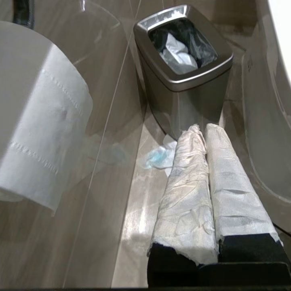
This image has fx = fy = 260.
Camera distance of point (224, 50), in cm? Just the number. 58.4
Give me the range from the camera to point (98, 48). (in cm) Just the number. 49.3
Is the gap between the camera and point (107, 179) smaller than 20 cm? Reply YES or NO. NO.
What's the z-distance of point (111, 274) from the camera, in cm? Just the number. 64.1
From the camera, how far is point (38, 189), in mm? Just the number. 180
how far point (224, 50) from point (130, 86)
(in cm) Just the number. 25.6
